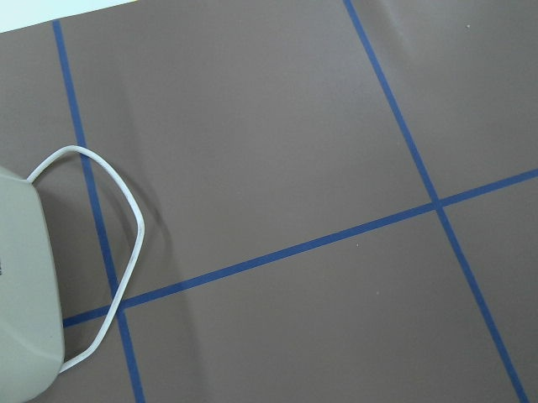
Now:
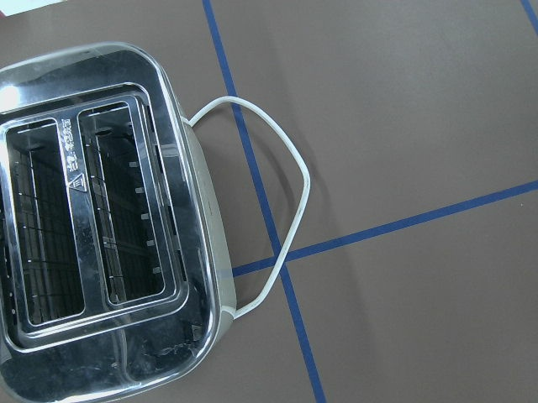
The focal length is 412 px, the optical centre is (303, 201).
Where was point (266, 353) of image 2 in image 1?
[98, 402]
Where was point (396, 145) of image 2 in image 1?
[240, 189]
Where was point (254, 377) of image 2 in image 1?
out of view
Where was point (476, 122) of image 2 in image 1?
[319, 165]
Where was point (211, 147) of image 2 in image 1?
[56, 195]
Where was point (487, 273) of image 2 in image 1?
[323, 312]
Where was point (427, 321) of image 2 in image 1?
[262, 362]
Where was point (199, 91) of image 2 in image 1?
[48, 139]
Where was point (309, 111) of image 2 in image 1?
[157, 157]
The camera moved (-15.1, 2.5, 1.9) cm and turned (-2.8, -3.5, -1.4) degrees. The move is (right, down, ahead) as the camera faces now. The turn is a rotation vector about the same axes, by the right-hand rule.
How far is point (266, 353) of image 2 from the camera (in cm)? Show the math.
In image 1: (98, 402)
Lens distortion: small
Without the rotation = (98, 402) rotated by (2.8, 3.5, 1.4) degrees = (128, 368)
Disparity in x = 128 - 266 = -138 px
Pixels from centre = 128 - 303 = -175 px
Depth = (focal length × move right - pixels from centre × move ahead) / disparity = (412 × (-15.1) - (-175) × 1.9) / (-138) = (-6221.2 - (-332.5)) / (-138) = -5888.7 / (-138) = 42.7 cm
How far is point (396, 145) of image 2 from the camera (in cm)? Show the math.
In image 1: (240, 189)
Lens distortion: small
Without the rotation = (240, 189) rotated by (2.8, 3.5, 1.4) degrees = (266, 168)
Disparity in x = 266 - 396 = -130 px
Pixels from centre = 266 - 303 = -37 px
Depth = (focal length × move right - pixels from centre × move ahead) / disparity = (412 × (-15.1) - (-37) × 1.9) / (-130) = (-6221.2 - (-70.3)) / (-130) = -6150.9 / (-130) = 47.3 cm
